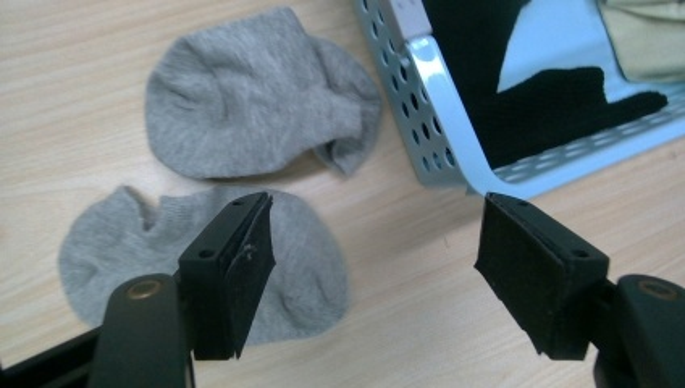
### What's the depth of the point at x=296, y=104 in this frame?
18.5 centimetres.

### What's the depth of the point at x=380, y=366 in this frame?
19.9 centimetres.

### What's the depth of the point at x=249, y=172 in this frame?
18.5 centimetres.

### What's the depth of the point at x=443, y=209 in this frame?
20.7 centimetres.

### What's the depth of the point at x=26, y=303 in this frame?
17.2 centimetres.

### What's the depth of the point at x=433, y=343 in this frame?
20.4 centimetres.

